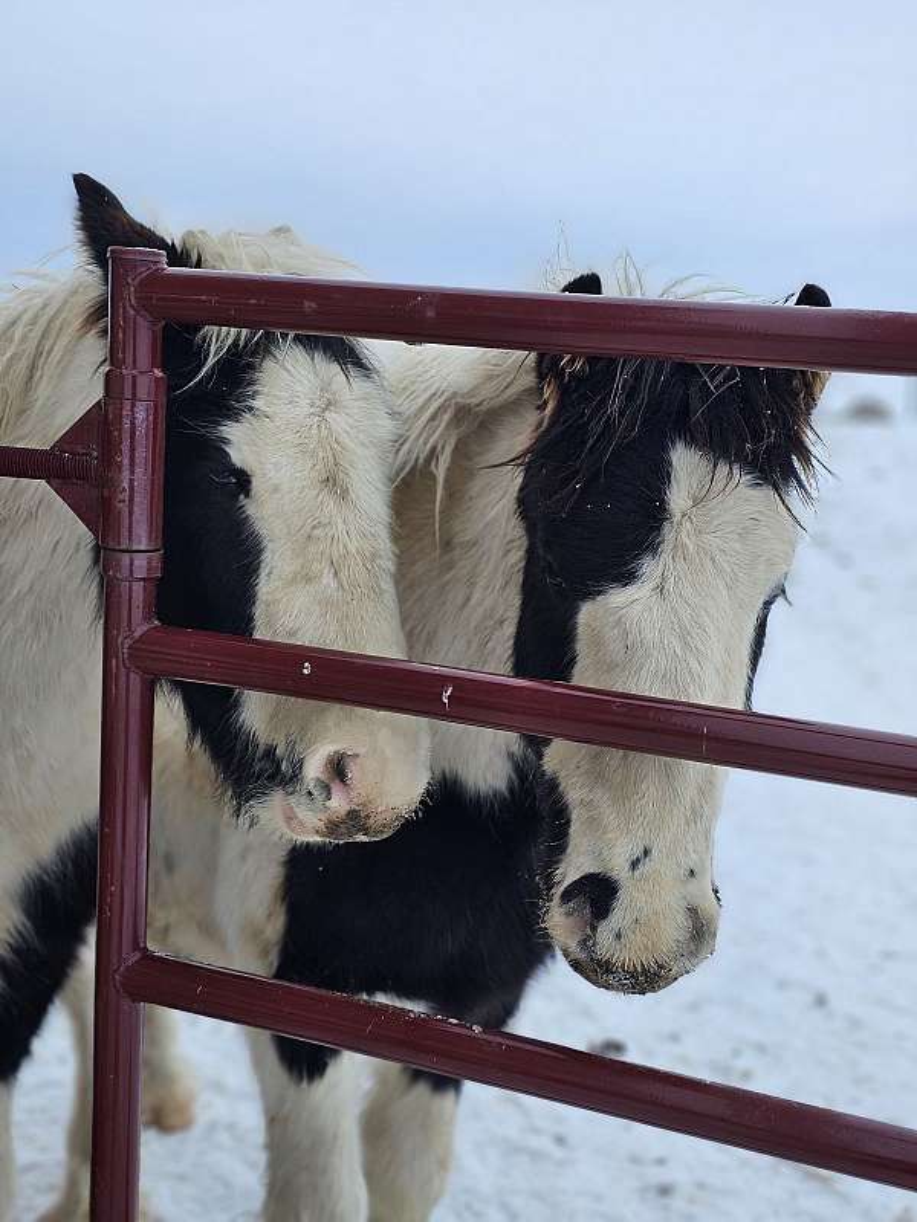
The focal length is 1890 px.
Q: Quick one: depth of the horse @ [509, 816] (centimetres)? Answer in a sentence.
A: The camera is separated from the horse @ [509, 816] by 165.1 cm.
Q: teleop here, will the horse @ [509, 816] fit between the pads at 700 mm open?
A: Yes.
